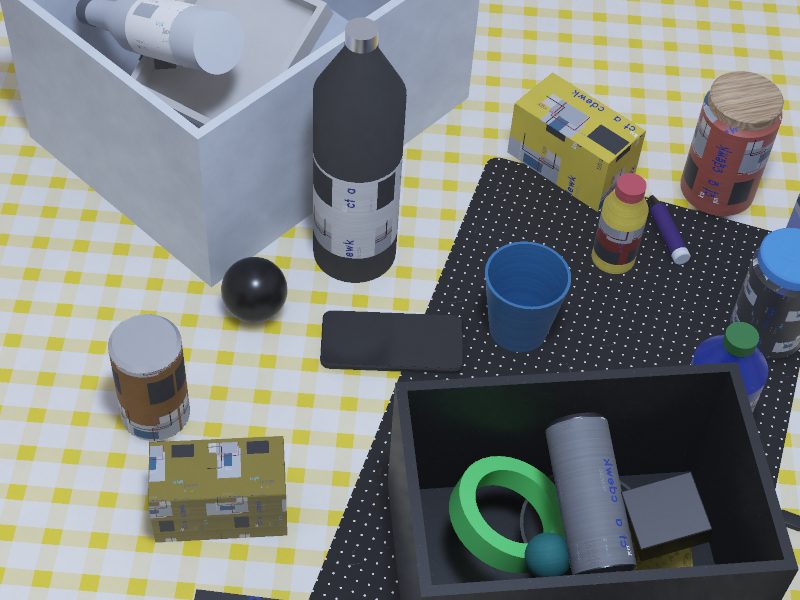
Depth to the box at (x=574, y=140), please. Measure in feet. Tell me briefly. 5 ft, roughly.
If I'm looking through this camera, how far away is the jar at (x=732, y=143)? Measure in feet. Tell me briefly. 5 ft from the camera.
is the spot at (x=743, y=470) closer than 8 ft to the camera Yes.
Please give distance of the cup at (x=528, y=286) from the ball at (x=254, y=289). Measure in feet. Tell me briefly. Around 1 ft, point to point.
depth from camera for the ball at (x=254, y=289)
Measure in feet. Tell me briefly. About 5 ft from the camera.
Which sits further from the lens, the spot at (x=334, y=577) or the spot at (x=585, y=98)? Answer in a sentence. That would be the spot at (x=585, y=98).
Estimate the camera's range to the cup at (x=528, y=286). Measure in feet. Answer in a sentence. The depth is 5 ft.
Depth of the spot at (x=321, y=339) from the viewer? Measure in feet. Answer in a sentence. It's roughly 5 ft from the lens.
